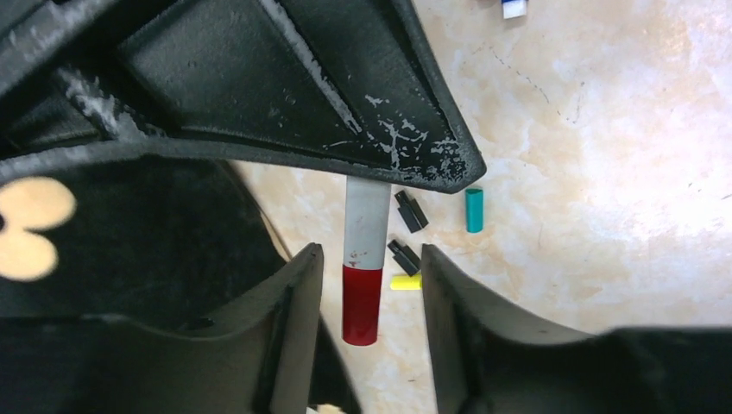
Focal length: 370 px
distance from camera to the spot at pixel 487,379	63mm
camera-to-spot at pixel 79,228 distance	294mm
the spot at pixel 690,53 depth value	181mm
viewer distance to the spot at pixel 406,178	102mm
